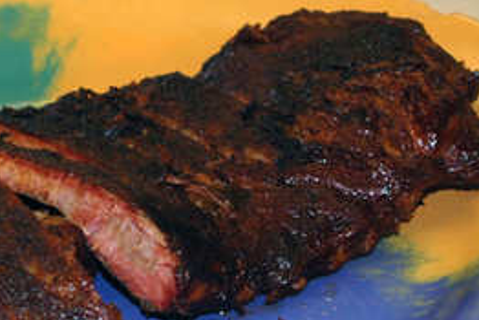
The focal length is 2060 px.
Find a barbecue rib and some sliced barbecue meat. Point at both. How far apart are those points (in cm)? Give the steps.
Barbecue rib: pixel (249, 160), depth: about 71.2 cm
Sliced barbecue meat: pixel (11, 277), depth: about 67.1 cm
Difference in the image plane: about 9.0 cm
Depth difference = 71.2 - 67.1 = 4.1 cm
Distance = sqrt(difference in the image plane^2 + depth difference^2) = sqrt(9.0^2 + 4.1^2) = 9.9 cm
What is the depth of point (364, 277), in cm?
70.5
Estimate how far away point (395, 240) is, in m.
0.719
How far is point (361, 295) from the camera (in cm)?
69.8
